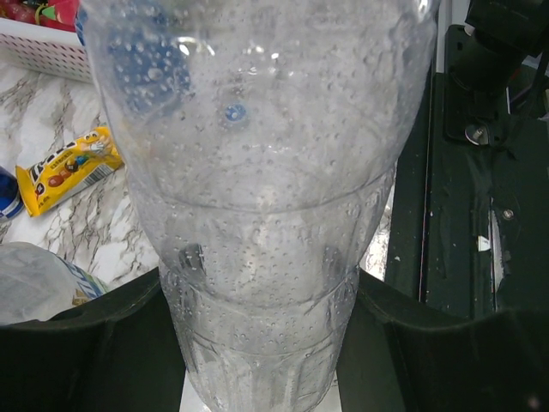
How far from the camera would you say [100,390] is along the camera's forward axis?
0.065m

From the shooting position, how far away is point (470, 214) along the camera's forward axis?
13.43 inches

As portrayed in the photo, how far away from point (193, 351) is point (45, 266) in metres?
0.124

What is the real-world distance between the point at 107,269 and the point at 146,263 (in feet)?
0.121

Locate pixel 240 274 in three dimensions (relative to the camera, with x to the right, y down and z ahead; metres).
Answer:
(-0.007, 0.012, 0.062)

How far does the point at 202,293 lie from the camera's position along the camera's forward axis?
6.7 cm

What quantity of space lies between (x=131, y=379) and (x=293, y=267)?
48mm

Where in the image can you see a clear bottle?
(258, 172)

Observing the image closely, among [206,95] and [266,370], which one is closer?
[206,95]

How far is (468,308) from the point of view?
300mm

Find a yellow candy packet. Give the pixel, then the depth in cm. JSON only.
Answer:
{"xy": [64, 172], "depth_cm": 33.5}

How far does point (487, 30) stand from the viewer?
32.9 cm

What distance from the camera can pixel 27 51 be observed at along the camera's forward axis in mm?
381

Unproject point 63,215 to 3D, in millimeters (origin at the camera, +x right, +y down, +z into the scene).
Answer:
(-221, 6, 343)

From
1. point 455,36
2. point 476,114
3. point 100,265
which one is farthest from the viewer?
point 455,36

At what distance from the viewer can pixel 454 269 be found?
12.49 inches

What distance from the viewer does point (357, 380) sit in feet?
0.283

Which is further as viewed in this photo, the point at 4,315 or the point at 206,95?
the point at 4,315
